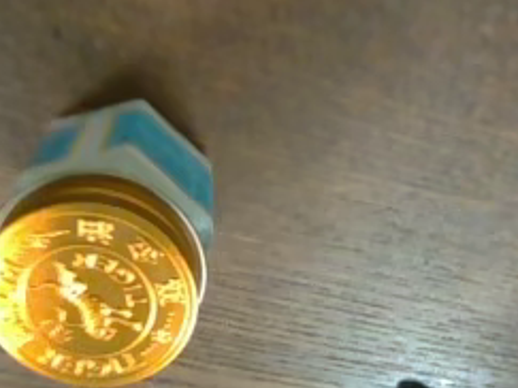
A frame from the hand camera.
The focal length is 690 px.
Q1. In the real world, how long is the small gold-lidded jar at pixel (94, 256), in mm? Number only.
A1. 58

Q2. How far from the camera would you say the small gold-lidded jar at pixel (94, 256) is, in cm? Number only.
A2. 11.5

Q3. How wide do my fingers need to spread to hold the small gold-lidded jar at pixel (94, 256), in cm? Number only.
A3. 3.6

